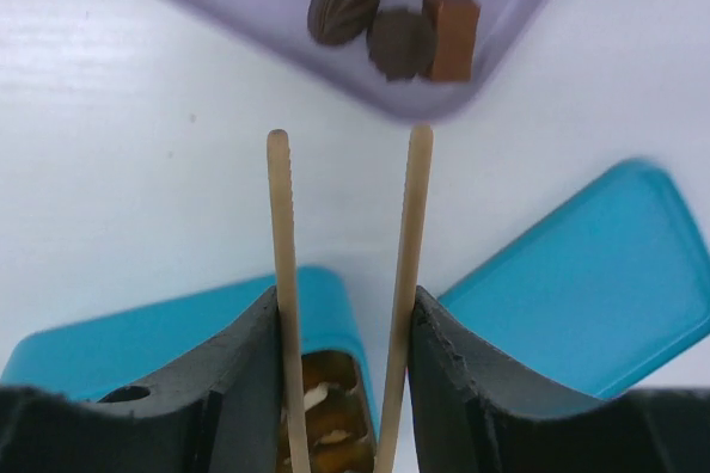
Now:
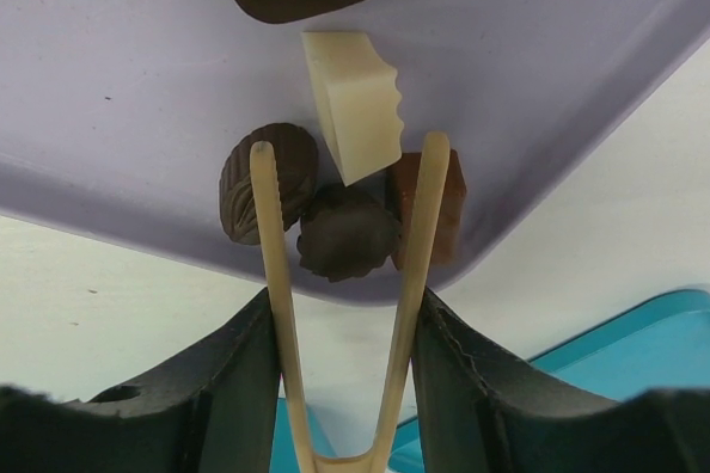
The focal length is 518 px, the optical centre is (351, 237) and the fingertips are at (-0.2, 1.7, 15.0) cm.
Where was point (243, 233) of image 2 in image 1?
[329, 31]
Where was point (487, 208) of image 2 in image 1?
[492, 42]
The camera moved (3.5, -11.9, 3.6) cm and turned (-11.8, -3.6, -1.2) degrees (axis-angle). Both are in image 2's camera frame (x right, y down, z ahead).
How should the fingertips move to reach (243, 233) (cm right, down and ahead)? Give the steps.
Match in image 1: (329, 31)
Lens distortion: small
Corrected for the turn = (329, 31) rotated by (11.8, 3.6, 1.2) degrees = (367, -106)
Parallax in y = -106 − 233 = -339 px
Pixels from centre = -106 − 237 = -343 px
Depth = (focal length × move down − pixels from centre × move ahead) / parallax = (518 × (-11.9) − (-343) × 3.6) / (-339) = (-6164.2 − (-1234.8)) / (-339) = -4929.4 / (-339) = 14.5 cm
Right of the camera = (x − centre x) × depth / focal length = (243 − 351) × 14.5 / 518 = -3.0 cm
Down from the camera = (y − centre y) × depth / focal length = (233 − 237) × 14.5 / 518 = -0.1 cm
Offset = (right, down, depth) − fingertips = (-3.0, -0.1, 14.5) − (-0.2, 1.7, 15.0) = (-2.8, -1.8, -0.5) cm
If I closed now, would that point be between the fingertips? maybe
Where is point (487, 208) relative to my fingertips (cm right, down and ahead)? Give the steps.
Match in image 1: (492, 42)
Lens distortion: small
Corrected for the turn = (492, 42) rotated by (11.8, 3.6, 1.2) degrees = (551, -94)
Parallax in y = -94 − 208 = -302 px
Pixels from centre = -94 − 237 = -331 px
Depth = (focal length × move down − pixels from centre × move ahead) / parallax = (518 × (-11.9) − (-331) × 3.6) / (-302) = (-6164.2 − (-1191.6)) / (-302) = -4972.6 / (-302) = 16.5 cm
Right of the camera = (x − centre x) × depth / focal length = (487 − 351) × 16.5 / 518 = 4.3 cm
Down from the camera = (y − centre y) × depth / focal length = (208 − 237) × 16.5 / 518 = -0.9 cm
Offset = (right, down, depth) − fingertips = (4.3, -0.9, 16.5) − (-0.2, 1.7, 15.0) = (4.5, -2.6, 1.5) cm
If I closed now, would that point be between the fingertips? no
